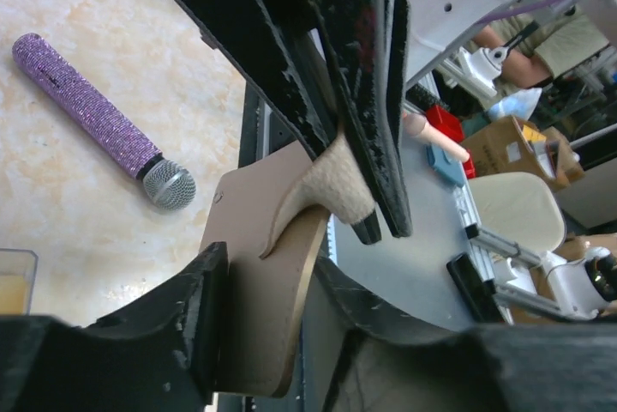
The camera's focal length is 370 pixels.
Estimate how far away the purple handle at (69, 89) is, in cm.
38.3
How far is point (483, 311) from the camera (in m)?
0.659
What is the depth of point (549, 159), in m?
2.885
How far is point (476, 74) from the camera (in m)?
1.258
